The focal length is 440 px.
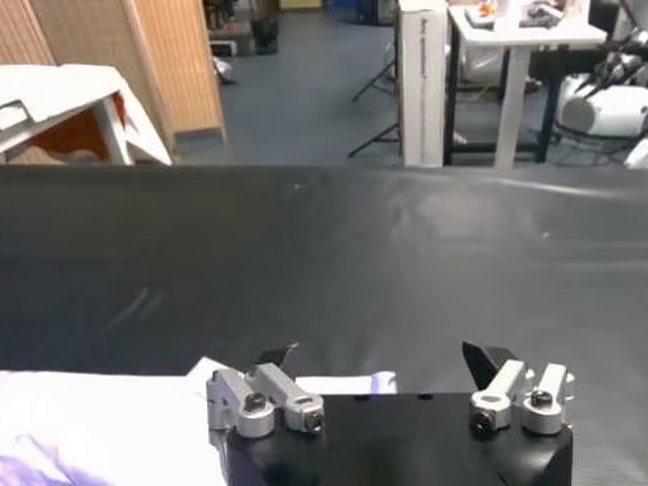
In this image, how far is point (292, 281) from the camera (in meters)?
0.395

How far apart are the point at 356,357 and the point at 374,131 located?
256.8 cm

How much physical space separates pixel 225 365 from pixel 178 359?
1.49 inches

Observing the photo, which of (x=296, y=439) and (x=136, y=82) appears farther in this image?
(x=136, y=82)

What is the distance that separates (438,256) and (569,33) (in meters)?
1.020

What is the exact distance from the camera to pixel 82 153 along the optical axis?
1.325 metres

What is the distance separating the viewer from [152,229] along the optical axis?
490mm

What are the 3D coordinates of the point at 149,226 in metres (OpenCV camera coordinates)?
(-0.190, -0.018, 0.495)

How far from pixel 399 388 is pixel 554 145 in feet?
8.118

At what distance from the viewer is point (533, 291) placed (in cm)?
35.3

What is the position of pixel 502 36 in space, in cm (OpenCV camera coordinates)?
(47.1, -54.6, 111.3)

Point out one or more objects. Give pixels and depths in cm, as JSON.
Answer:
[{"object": "pale lavender T-shirt", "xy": [58, 431], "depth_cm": 28.7}, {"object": "woven folding screen", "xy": [83, 46], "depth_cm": 211.7}, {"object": "white cabinet", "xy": [421, 78], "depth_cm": 113.8}, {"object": "black bench", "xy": [467, 250], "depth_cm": 40.6}]

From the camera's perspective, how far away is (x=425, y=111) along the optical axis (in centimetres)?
118.7

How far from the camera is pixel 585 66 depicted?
2.744 metres

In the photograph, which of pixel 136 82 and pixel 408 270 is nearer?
pixel 408 270

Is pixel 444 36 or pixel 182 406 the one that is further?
pixel 444 36

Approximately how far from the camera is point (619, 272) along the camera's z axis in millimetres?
359

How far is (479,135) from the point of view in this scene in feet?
8.491
